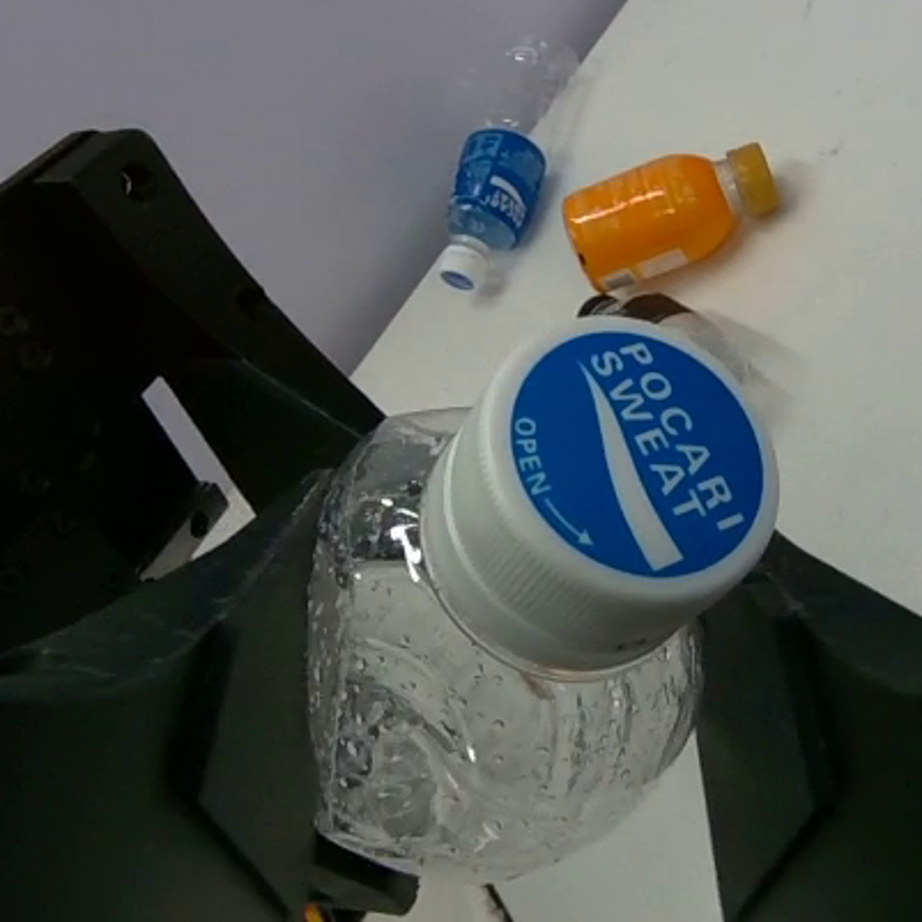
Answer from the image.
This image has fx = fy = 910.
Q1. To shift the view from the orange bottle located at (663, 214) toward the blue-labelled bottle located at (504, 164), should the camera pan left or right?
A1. left

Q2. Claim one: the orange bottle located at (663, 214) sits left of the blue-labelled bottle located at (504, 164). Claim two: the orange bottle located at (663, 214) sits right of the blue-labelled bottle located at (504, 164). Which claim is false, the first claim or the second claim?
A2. the first claim

